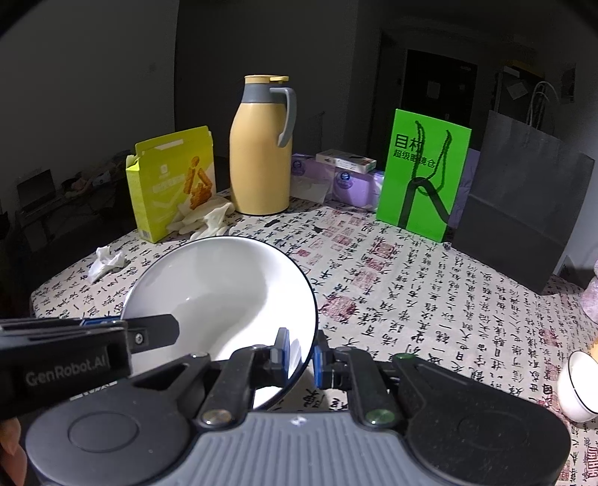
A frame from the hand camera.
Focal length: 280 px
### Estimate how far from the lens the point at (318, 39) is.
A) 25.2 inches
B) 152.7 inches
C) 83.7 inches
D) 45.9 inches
C

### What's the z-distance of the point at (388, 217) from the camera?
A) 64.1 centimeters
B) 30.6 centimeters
A

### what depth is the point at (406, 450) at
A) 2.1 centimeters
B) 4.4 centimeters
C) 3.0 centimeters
B

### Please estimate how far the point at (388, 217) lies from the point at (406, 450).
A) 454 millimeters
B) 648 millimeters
B

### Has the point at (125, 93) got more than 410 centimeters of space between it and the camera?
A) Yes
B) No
B

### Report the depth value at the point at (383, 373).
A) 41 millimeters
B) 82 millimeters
B

